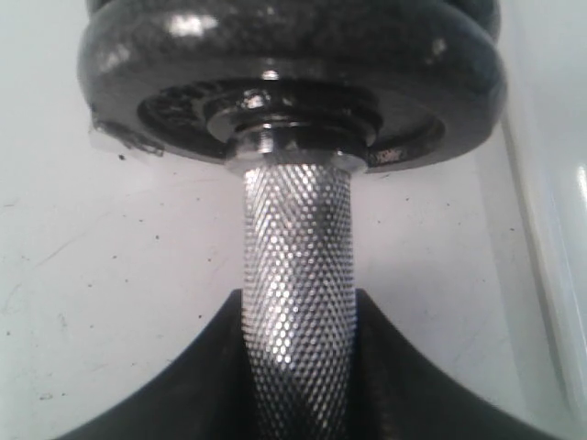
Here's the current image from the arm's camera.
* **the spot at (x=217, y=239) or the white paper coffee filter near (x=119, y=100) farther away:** Not in this picture.
